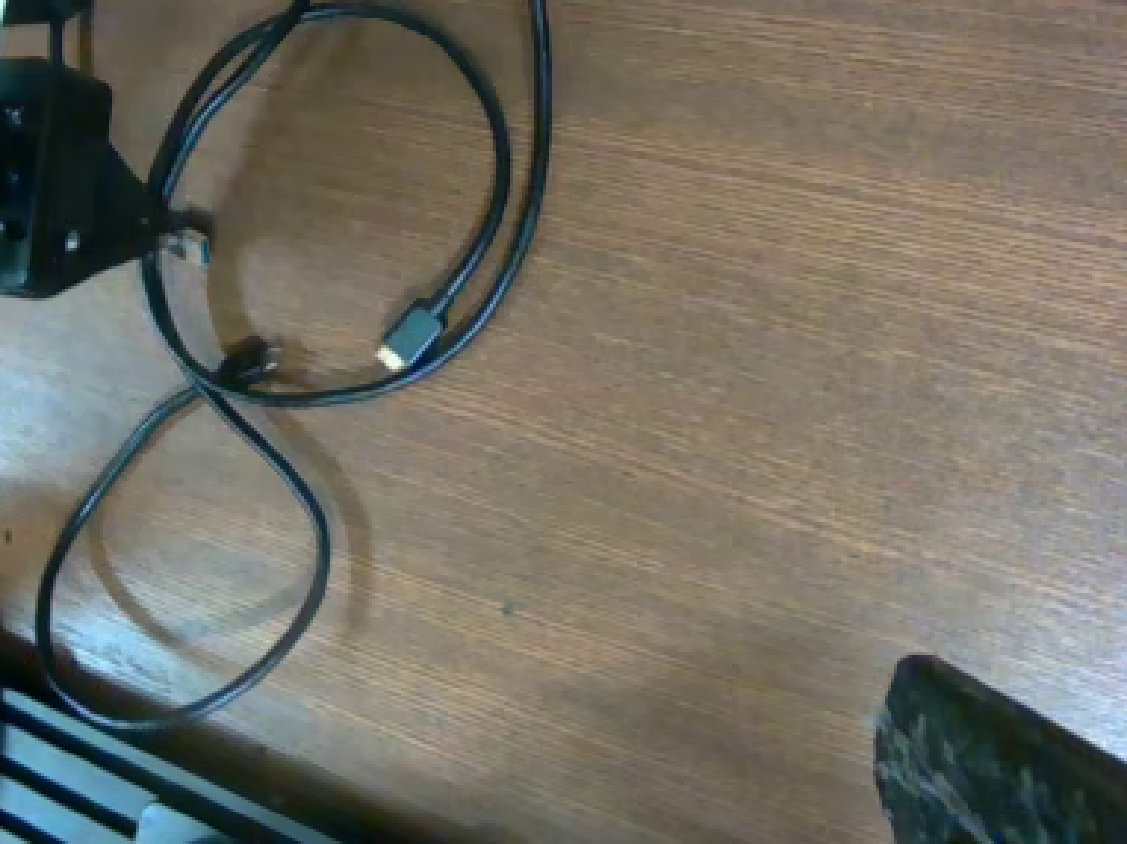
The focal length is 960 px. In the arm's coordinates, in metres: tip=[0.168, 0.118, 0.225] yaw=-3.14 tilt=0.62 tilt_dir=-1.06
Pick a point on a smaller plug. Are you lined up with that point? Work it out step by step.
Smaller plug: at (411, 334)
Where the gripper would land if lowered straight down: (679, 521)
Gap right in the image ≈ -0.094 m
Gap up in the image ≈ 0.065 m
Image right, in the arm's axes = (cos(yaw), sin(yaw)) = (cos(-3.14), sin(-3.14)) = (-1.000, -0.002)
Image up, in the arm's axes = (-sin(yaw), cos(yaw)) = (0.002, -1.000)
Move = gap right × image right + gap up × image up = -0.094 × (-1.000, -0.002) + 0.065 × (0.002, -1.000) = (0.094, -0.065) m
New position = tip + move = (0.168, 0.118) + (0.094, -0.065) = (0.262, 0.053) m
Length of the move = √(0.094² + (-0.065)²) = 0.114 m
Lined up (within 0.02 m)? 0.114 ≥ 0.02, so no
